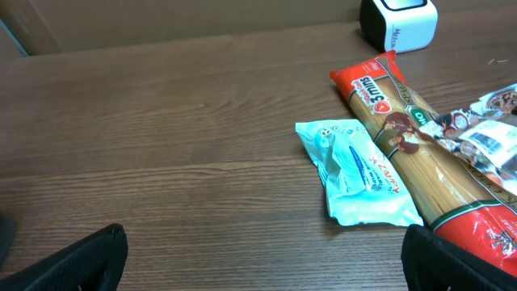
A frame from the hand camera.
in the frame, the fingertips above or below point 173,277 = above
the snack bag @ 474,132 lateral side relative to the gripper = right
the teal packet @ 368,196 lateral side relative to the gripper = right
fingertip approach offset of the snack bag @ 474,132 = 14.0 cm
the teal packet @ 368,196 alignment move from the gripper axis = right: 9.8 cm, then down: 7.2 cm
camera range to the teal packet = 23.5 cm
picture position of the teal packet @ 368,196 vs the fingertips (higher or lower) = higher
